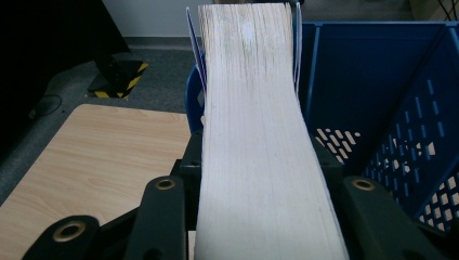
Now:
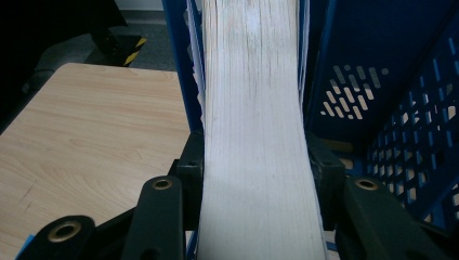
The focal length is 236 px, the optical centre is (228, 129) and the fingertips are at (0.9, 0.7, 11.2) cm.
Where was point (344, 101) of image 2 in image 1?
[331, 145]
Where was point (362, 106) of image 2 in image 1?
[346, 149]
